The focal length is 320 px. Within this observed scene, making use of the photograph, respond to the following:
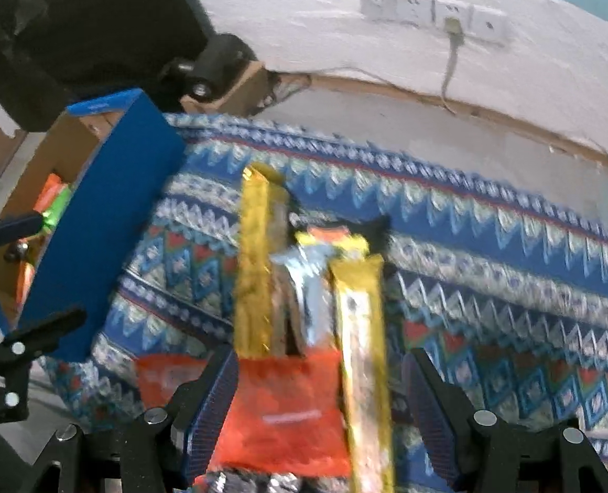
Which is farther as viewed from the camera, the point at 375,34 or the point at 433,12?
the point at 375,34

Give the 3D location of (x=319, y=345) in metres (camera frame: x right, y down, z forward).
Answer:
(0.011, 0.072, 0.228)

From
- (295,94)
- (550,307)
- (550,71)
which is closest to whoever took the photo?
(550,307)

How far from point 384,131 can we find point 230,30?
582 millimetres

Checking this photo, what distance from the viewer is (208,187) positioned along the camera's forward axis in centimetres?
33.9

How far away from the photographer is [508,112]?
2.226 feet

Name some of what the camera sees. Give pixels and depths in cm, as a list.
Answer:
- cardboard box (118,207): 31.7 cm
- bench (515,269): 24.0 cm
- orange packet (279,415): 18.9 cm
- silver wrapper (309,279): 23.8 cm

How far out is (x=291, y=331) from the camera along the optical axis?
24.8 cm

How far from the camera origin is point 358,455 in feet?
0.617

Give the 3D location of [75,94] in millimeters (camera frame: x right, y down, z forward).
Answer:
(-561, -386, 582)

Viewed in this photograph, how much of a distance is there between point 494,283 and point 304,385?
182 millimetres

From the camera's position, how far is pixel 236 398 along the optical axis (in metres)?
0.190

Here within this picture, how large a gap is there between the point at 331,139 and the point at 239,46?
30.31 inches

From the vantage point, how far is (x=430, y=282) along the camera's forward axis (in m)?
0.261

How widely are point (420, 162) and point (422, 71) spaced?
24.11 inches

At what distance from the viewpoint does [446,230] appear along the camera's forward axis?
0.267 m

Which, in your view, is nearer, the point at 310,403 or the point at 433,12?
the point at 310,403

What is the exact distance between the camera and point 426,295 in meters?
0.259
